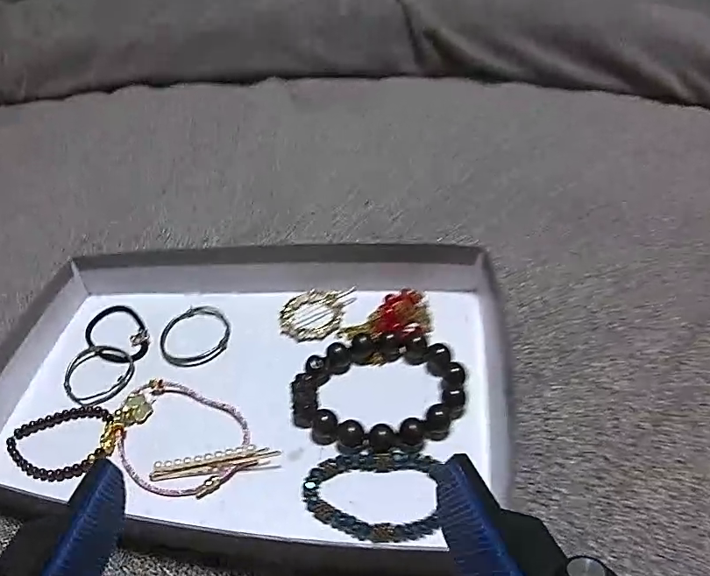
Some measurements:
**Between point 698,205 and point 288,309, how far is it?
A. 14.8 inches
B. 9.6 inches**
A

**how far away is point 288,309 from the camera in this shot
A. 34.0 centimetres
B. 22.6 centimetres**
A

